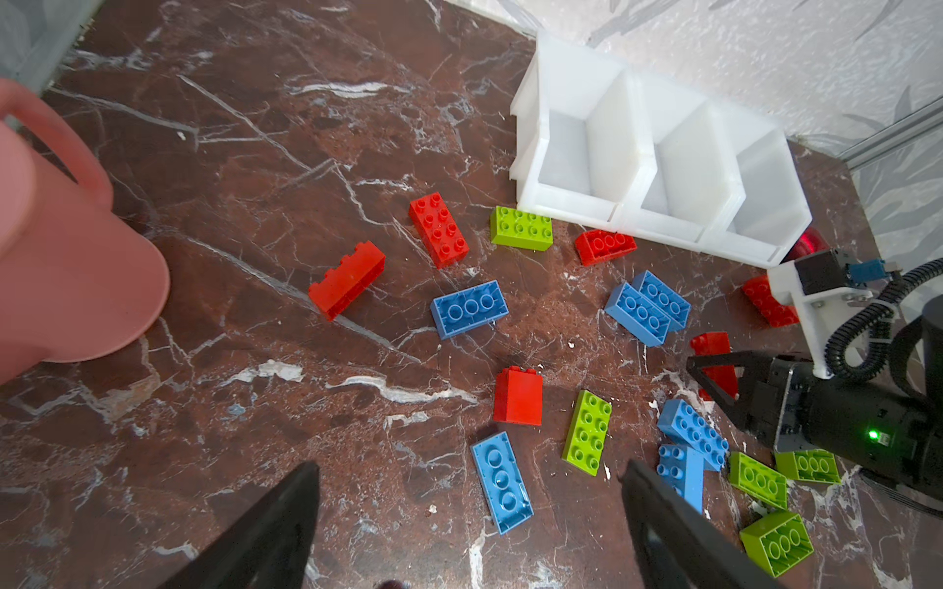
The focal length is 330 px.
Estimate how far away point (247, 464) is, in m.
0.235
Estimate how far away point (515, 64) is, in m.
0.443
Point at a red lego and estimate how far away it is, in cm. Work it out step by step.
Pixel: (332, 293)
Opposite edges: (318, 306), (378, 249)
Span in pixels = sqrt((378 - 318)^2 + (306 - 249)^2) = 83 px
True span ≈ 6.3 cm
Distance = focal length * true span / span in pixels = 330 * 6.3 / 83 = 25.0 cm
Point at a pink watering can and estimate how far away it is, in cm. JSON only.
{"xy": [83, 275], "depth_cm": 18.1}
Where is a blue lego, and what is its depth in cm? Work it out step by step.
Pixel: (509, 501)
Opposite edges: (484, 489), (520, 476)
Span in pixels = sqrt((520 - 484)^2 + (489 - 476)^2) = 38 px
True span ≈ 3.3 cm
Distance = focal length * true span / span in pixels = 330 * 3.3 / 38 = 28.7 cm
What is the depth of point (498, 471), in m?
0.272
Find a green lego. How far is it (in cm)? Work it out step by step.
Pixel: (591, 415)
Opposite edges: (569, 427), (605, 436)
Span in pixels = sqrt((605 - 569)^2 + (436 - 427)^2) = 37 px
True span ≈ 3.6 cm
Distance = focal length * true span / span in pixels = 330 * 3.6 / 37 = 32.1 cm
